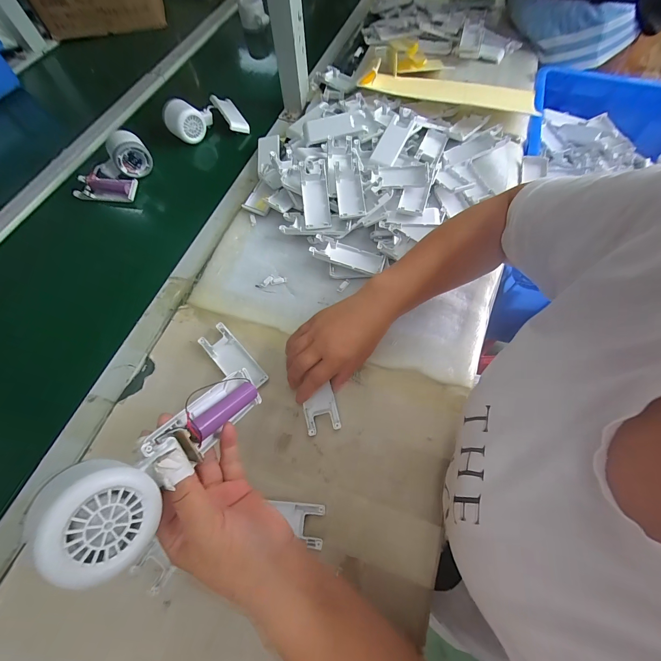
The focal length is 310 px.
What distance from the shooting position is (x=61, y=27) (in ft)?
2.346

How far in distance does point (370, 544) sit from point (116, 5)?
1178mm

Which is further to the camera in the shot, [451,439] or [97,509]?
[451,439]

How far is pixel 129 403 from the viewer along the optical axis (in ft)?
1.244

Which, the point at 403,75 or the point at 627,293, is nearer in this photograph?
the point at 627,293

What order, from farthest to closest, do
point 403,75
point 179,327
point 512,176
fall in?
1. point 403,75
2. point 512,176
3. point 179,327

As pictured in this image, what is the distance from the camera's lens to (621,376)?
180 mm

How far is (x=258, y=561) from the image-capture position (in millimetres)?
199

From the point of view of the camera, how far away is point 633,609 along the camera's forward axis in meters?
0.135

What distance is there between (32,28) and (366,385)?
108.3 centimetres

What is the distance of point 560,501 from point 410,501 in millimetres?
187

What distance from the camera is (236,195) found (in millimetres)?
519

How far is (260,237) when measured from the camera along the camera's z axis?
1.568ft

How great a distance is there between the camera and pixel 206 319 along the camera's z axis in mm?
425

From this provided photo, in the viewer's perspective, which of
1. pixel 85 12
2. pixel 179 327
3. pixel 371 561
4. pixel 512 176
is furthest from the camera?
pixel 85 12

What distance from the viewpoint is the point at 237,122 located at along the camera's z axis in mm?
577

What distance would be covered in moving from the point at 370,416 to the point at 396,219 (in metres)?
0.284

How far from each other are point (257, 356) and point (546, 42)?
0.843m

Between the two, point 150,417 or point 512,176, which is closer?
point 150,417

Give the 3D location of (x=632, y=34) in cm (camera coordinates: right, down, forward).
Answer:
(60.6, -59.4, 62.3)

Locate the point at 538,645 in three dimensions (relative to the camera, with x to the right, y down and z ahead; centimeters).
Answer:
(11.1, 16.9, 16.6)

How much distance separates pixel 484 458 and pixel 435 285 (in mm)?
183

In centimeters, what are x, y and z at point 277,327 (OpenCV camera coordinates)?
(-7.2, -0.5, 42.0)
